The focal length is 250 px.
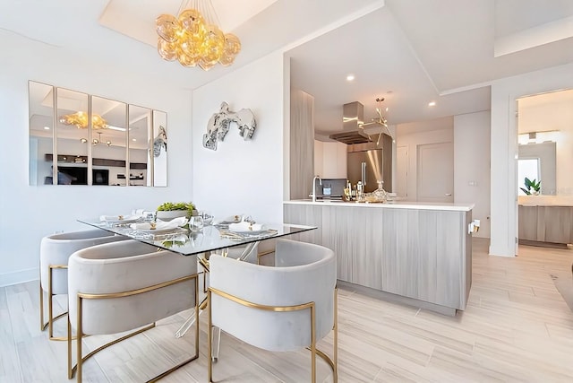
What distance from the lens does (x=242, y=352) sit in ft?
5.38

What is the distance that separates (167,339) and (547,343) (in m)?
2.62

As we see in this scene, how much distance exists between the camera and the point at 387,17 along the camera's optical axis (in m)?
2.38

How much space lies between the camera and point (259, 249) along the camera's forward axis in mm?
2201

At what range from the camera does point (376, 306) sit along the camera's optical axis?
2.31 m

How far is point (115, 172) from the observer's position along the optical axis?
3547mm

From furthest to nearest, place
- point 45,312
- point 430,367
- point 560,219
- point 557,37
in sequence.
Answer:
point 560,219, point 557,37, point 45,312, point 430,367

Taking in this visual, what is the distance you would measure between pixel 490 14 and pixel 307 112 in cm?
220

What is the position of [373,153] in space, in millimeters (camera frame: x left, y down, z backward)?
(-2174, -937, -6281)

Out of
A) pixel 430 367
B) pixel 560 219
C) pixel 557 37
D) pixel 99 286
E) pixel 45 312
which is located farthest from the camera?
pixel 560 219

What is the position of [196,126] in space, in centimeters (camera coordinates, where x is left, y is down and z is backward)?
(156, -112, -436)

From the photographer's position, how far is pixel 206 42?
2.10m

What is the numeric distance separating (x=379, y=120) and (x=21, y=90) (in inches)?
188

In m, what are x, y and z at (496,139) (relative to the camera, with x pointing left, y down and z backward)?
(-3.38, -0.83, -4.05)

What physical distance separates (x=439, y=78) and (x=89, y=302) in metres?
4.88

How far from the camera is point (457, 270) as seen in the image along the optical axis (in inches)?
80.0

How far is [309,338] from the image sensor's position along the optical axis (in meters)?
1.15

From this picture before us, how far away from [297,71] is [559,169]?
16.4 ft

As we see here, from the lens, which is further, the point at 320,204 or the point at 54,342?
the point at 320,204

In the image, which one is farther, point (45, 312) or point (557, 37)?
point (557, 37)

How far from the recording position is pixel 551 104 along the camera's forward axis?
14.4 ft

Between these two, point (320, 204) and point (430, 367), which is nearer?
point (430, 367)

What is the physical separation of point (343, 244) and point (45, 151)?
3610mm
